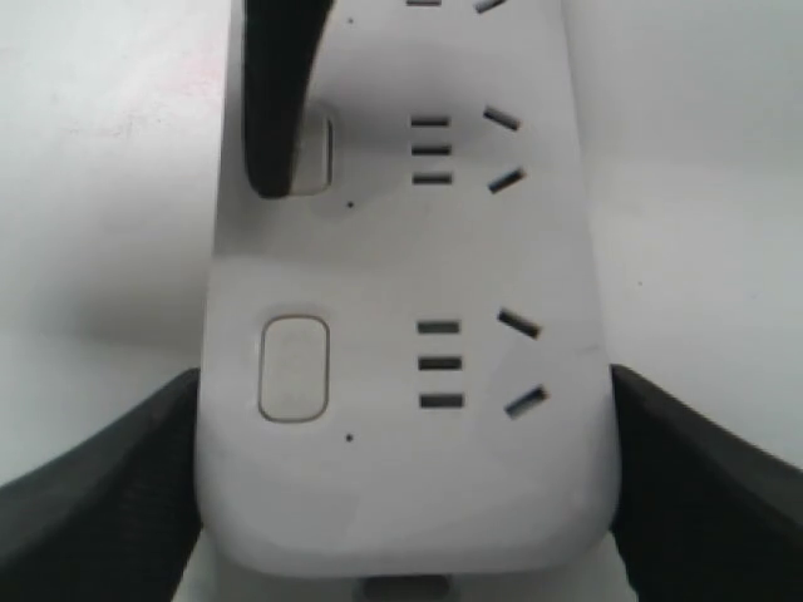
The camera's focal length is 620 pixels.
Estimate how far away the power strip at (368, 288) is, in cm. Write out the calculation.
Actual span ~ 6.6 cm
Edge pixels: (210, 288), (595, 288)
Span in pixels = 595 - 210 = 385 px
Distance from the camera = focal length * actual span / span in pixels = 620 * 6.6 / 385 = 10.6 cm
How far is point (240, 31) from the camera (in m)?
0.12
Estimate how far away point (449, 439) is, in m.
0.10
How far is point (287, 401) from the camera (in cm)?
9.8
